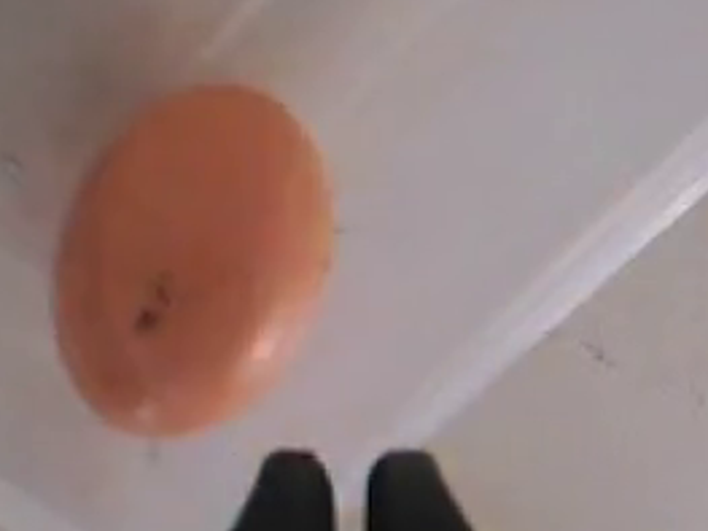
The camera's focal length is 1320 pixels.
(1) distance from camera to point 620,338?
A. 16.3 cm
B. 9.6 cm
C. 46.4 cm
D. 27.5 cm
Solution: D
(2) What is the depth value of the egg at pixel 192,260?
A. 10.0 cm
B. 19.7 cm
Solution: B
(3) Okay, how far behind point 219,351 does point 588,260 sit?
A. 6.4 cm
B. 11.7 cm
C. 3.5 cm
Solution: A
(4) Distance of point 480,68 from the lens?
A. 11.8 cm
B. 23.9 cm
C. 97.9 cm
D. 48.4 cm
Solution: B
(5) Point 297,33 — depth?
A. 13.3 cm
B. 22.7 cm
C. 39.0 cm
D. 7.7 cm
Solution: B
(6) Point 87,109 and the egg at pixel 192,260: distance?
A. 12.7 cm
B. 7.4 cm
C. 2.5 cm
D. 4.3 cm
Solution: D
